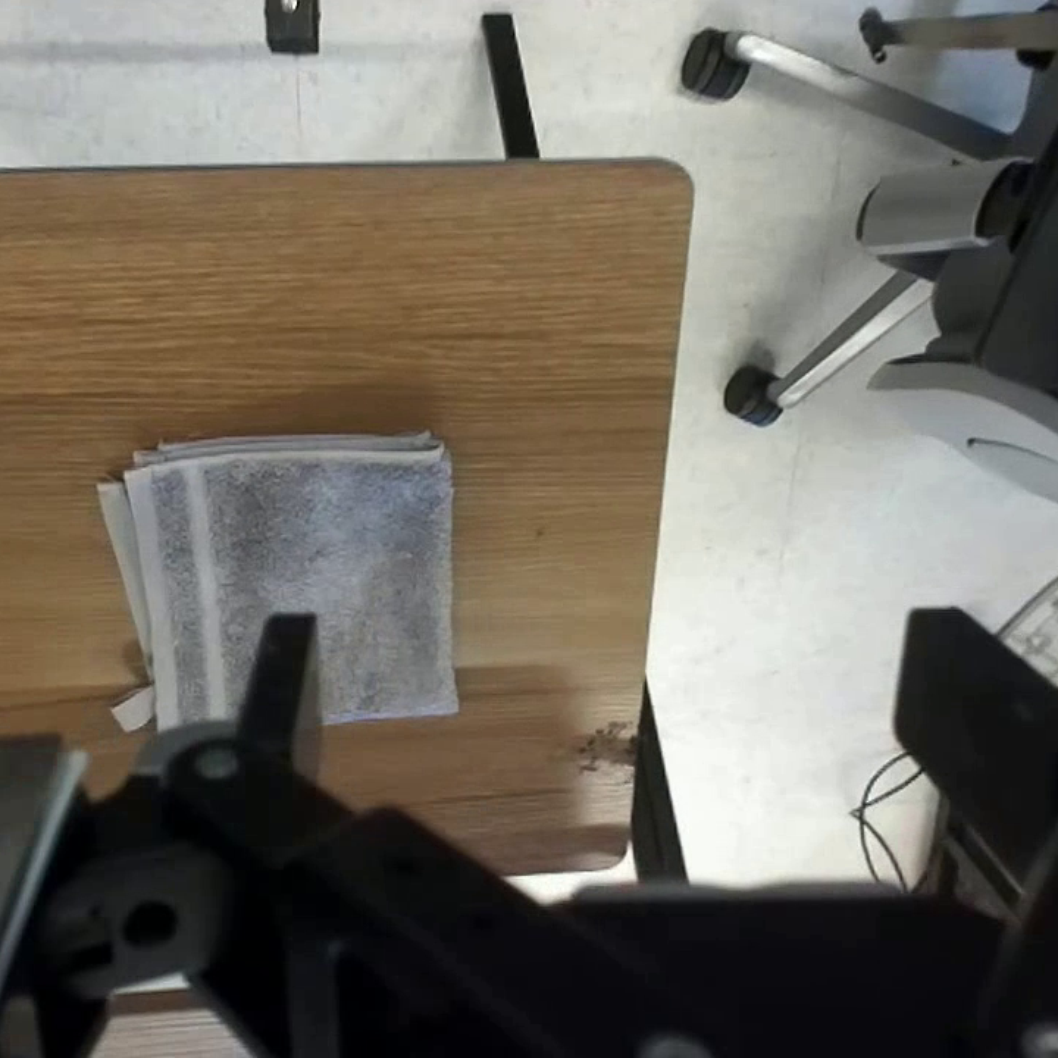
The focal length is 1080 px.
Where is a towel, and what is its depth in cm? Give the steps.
Position in the image: (360, 559)
Edge pixels: (126, 584), (452, 576)
Size in the image = √((452 − 126)² + (584 − 576)²) = 326 px
Actual size ≈ 17.7 cm
Distance = focal length × actual size ÷ size in the image = 1080 × 17.7 ÷ 326 = 58.6 cm
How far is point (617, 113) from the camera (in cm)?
114.5
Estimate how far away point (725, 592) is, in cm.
139.7
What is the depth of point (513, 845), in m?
0.683
